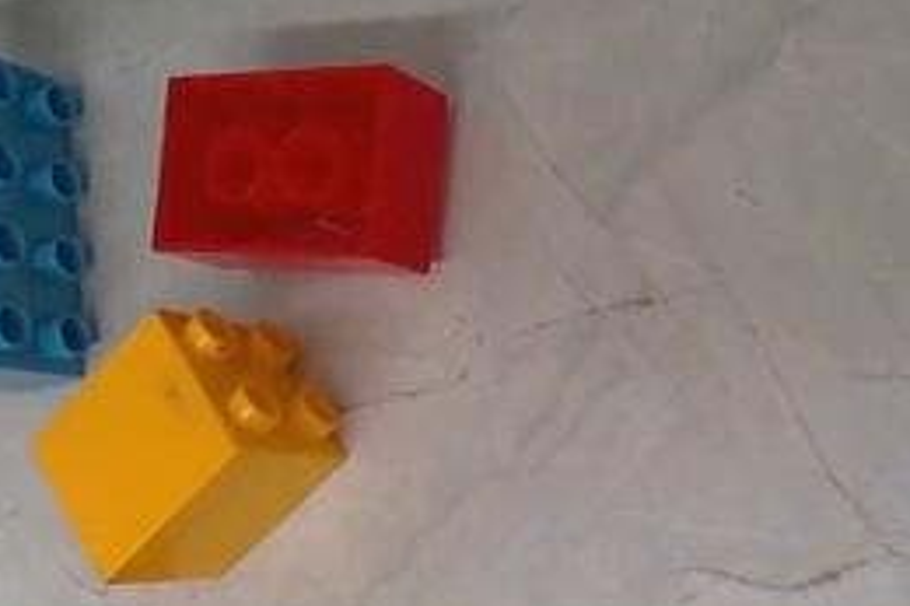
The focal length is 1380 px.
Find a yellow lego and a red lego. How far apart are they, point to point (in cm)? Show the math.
Yellow lego: pixel (190, 443), depth ≈ 23.1 cm
Red lego: pixel (292, 169), depth ≈ 23.7 cm
Difference in the image plane ≈ 5.0 cm
Depth difference = 23.7 - 23.1 = 0.6 cm
Distance = √(difference in the image plane² + depth difference²) = √(5.0² + 0.6²) = 5.0 cm
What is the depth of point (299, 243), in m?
0.238
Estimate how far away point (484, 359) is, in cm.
24.1
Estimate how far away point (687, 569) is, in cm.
22.3
